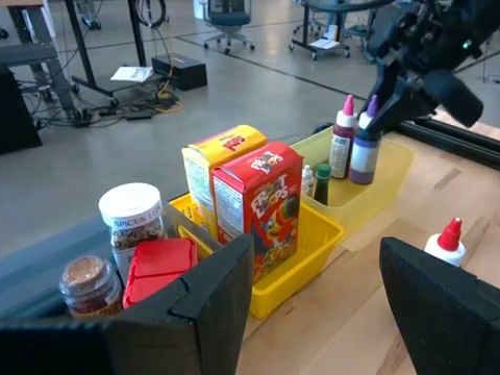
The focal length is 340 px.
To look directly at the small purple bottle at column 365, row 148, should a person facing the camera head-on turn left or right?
left

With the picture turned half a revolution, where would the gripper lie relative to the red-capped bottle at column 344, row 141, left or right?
right

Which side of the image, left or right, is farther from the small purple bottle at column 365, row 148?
left

